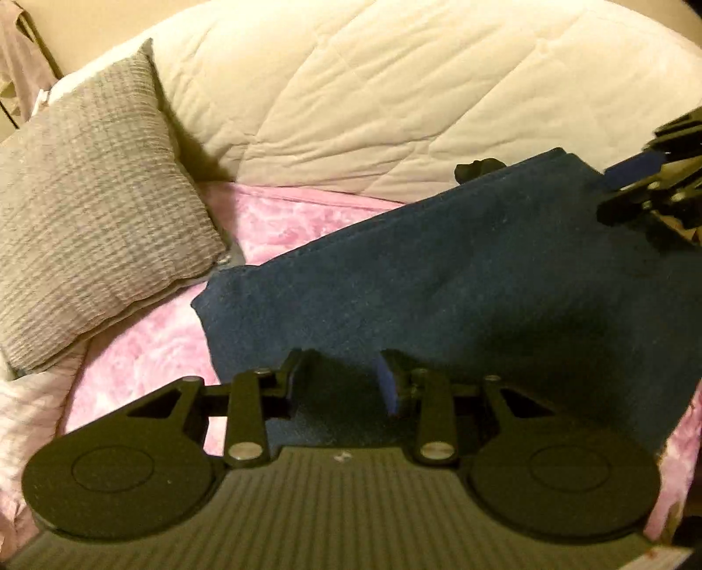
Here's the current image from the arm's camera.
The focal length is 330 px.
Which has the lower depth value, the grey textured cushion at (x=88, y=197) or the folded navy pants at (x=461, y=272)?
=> the folded navy pants
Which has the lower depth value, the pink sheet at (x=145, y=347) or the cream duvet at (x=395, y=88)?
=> the cream duvet
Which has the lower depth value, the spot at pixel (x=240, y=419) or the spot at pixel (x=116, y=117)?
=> the spot at pixel (x=240, y=419)
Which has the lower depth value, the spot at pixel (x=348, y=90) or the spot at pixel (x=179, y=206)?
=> the spot at pixel (x=348, y=90)
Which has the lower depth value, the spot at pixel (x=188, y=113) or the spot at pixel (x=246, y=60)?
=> the spot at pixel (x=246, y=60)
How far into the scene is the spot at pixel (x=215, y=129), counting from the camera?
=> around 13 inches
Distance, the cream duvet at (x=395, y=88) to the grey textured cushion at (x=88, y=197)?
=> around 13 inches
